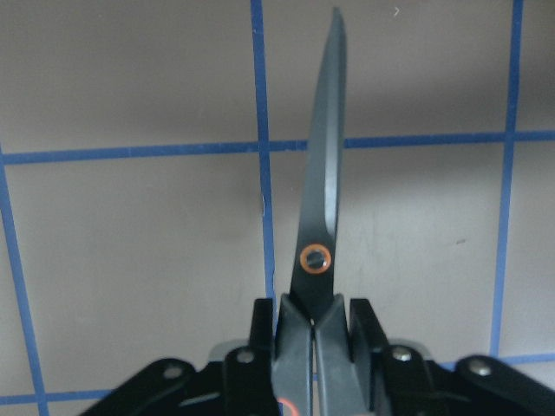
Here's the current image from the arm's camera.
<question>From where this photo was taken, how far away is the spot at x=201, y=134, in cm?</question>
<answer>37 centimetres</answer>
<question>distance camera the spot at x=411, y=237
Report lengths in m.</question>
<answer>0.40 metres</answer>
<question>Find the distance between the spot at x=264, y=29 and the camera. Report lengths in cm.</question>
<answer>36 centimetres</answer>
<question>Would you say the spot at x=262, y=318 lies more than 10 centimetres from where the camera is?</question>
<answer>yes</answer>
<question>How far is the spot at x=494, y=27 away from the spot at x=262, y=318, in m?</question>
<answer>0.37 metres</answer>
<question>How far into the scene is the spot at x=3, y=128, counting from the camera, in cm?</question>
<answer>36 centimetres</answer>
